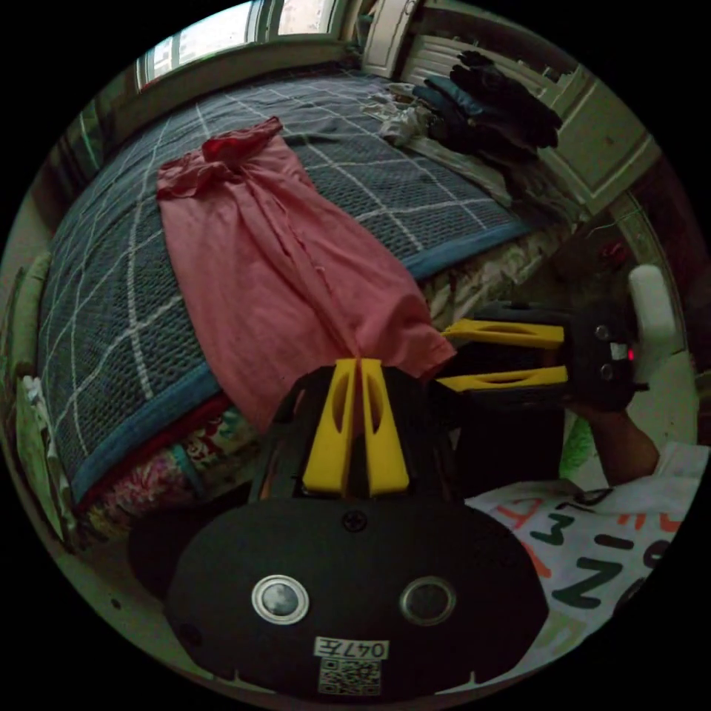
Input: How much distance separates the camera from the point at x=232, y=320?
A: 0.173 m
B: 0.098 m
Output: A
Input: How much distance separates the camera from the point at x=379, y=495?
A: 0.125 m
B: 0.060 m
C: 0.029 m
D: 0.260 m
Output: B
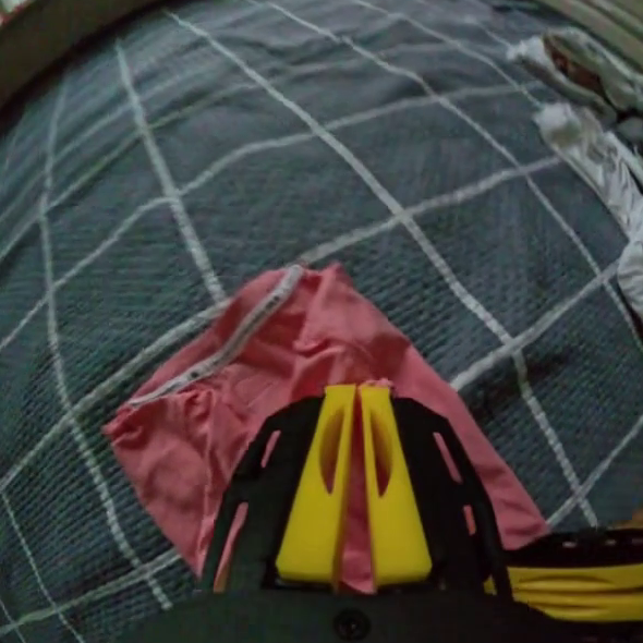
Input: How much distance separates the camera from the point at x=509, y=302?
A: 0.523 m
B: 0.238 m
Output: B
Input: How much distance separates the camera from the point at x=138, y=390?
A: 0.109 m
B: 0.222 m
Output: B
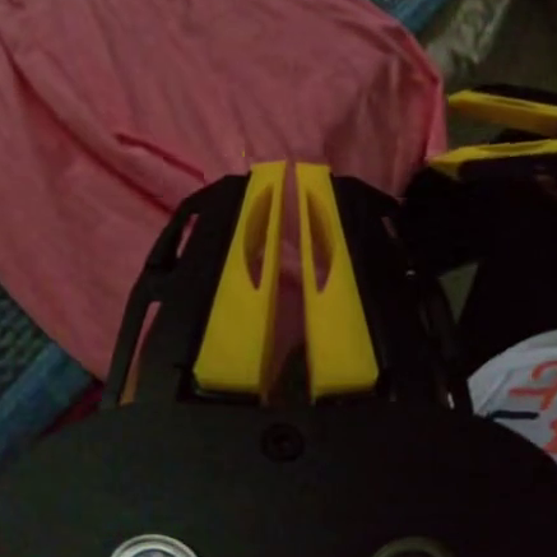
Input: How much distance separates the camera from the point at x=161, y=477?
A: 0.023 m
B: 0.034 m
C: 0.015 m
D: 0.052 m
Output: D
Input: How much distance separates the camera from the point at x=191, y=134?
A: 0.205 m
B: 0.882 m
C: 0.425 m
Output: A
